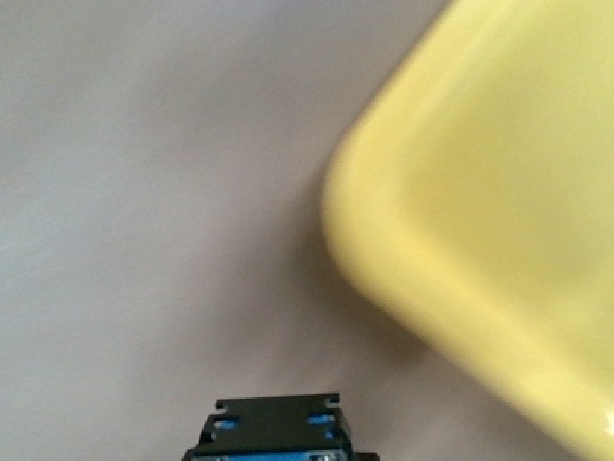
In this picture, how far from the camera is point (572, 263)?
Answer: It's 21.8 cm away.
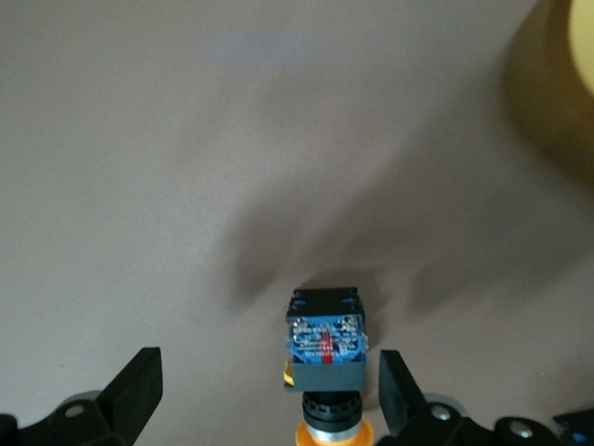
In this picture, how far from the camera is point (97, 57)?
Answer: It's 16.6 cm away.
